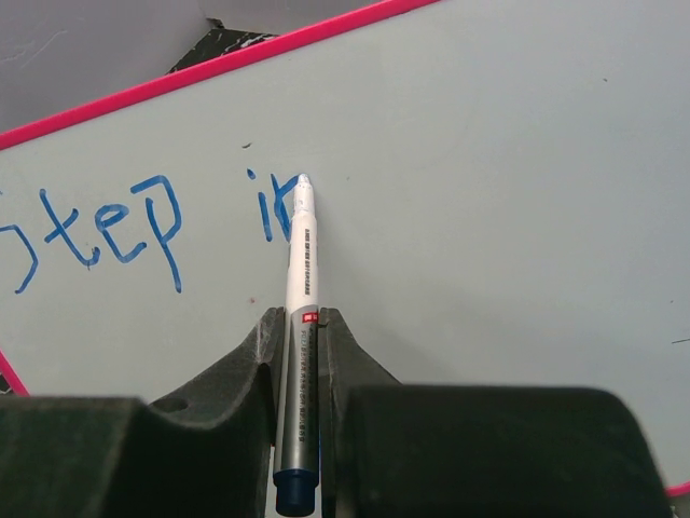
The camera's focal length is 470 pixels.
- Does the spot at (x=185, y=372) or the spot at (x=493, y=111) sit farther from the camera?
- the spot at (x=185, y=372)
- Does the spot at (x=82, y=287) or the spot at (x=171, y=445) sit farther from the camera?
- the spot at (x=82, y=287)
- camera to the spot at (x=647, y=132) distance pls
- 18.2 centimetres
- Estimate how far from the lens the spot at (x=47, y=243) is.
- 20.3 centimetres
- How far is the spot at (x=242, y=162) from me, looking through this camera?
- 18.9 centimetres
